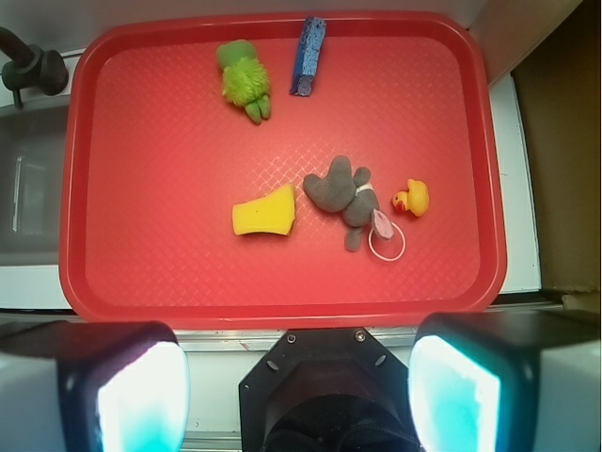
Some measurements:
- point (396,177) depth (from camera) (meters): 0.297
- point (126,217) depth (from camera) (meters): 0.299
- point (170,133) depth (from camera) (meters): 0.305
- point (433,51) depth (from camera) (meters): 0.308
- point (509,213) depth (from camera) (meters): 0.299
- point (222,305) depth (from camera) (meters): 0.290
